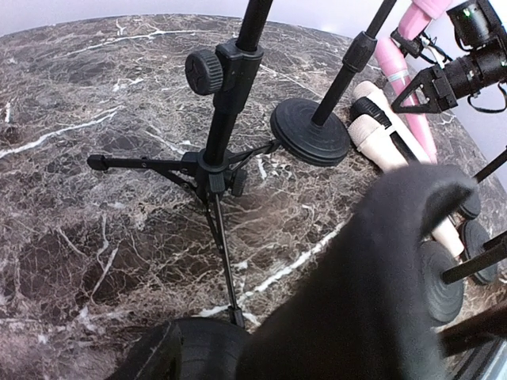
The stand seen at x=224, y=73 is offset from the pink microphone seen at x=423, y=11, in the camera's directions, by 17 cm left, 11 cm down and 5 cm back.
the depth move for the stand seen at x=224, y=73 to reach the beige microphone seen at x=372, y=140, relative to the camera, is farther
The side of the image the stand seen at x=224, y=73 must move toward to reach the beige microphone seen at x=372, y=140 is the right.
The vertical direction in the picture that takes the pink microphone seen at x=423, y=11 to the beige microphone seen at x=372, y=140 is down.
